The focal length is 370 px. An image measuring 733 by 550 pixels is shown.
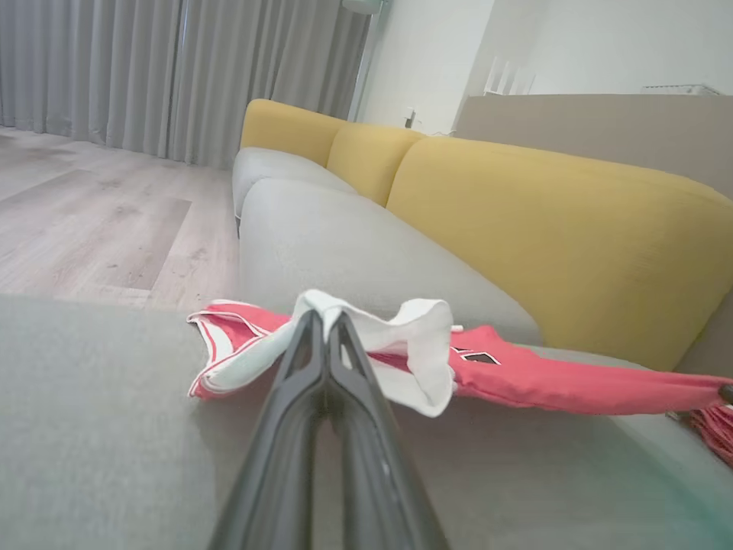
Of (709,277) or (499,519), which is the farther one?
(709,277)

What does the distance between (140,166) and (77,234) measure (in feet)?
5.250

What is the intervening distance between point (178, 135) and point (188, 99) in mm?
319

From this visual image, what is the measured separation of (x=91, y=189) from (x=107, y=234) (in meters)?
0.675

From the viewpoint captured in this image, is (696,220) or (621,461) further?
(696,220)

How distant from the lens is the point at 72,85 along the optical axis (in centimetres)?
279.0

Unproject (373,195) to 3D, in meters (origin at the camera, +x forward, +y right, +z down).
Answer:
(1.817, 0.030, -0.378)

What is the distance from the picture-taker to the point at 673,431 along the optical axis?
0.432m

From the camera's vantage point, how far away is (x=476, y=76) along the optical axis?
1849mm

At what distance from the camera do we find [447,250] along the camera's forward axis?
1.112 meters

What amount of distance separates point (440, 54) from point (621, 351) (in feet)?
6.315

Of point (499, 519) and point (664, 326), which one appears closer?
point (499, 519)

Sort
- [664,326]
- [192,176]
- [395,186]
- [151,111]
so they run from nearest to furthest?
[664,326] < [395,186] < [192,176] < [151,111]

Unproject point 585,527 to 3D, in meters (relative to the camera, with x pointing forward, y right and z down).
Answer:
(0.257, 0.150, 0.173)

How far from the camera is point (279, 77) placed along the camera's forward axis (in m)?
3.265

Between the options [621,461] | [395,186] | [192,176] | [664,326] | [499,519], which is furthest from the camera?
[192,176]

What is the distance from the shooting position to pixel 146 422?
22.6 cm

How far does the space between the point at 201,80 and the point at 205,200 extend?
60.06 inches

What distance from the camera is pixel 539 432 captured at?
0.343 metres

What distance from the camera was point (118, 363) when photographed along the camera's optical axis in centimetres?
27.0

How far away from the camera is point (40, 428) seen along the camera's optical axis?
0.196 metres

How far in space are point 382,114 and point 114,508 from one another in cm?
291.3

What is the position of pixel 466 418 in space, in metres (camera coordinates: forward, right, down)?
(0.331, 0.087, 0.125)
